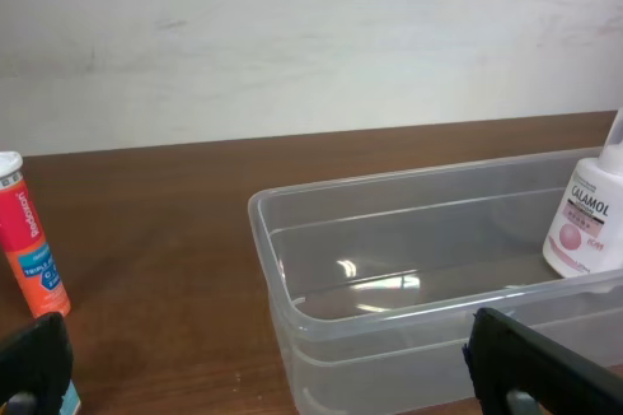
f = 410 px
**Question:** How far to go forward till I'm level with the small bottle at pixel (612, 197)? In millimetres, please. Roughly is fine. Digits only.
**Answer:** 199

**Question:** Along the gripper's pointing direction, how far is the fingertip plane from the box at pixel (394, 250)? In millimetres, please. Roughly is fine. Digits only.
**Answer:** 216

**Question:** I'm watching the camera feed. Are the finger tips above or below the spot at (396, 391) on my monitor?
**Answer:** Above

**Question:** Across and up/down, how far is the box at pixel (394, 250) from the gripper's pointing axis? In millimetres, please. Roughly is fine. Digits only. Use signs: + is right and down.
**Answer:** (100, 127)

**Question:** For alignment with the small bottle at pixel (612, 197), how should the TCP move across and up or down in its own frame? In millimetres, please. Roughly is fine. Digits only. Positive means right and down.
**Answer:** (251, 69)

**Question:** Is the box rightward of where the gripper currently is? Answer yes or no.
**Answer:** Yes

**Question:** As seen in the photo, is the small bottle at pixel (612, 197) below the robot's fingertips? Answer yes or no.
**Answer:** No

